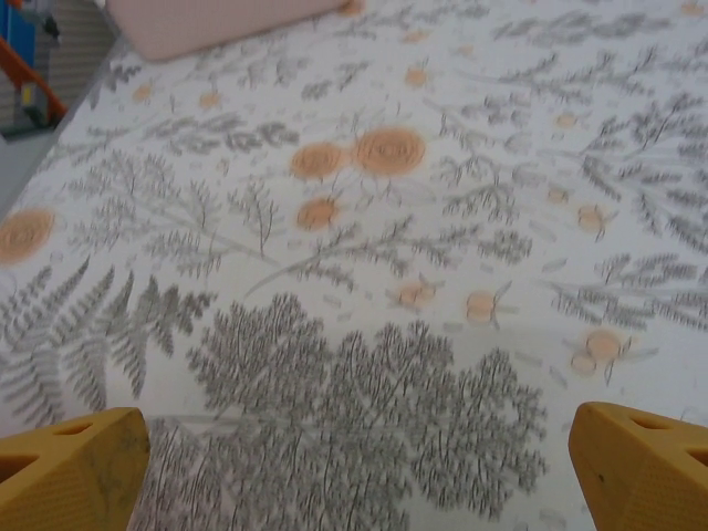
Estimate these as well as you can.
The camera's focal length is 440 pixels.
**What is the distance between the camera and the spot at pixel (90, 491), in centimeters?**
7.6cm.

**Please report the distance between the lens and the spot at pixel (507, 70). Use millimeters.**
266mm.

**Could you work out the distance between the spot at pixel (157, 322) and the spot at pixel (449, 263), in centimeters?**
13.8cm.

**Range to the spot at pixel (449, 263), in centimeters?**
19.7cm.

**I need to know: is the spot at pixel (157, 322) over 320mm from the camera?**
No.

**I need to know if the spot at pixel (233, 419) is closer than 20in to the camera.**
Yes.

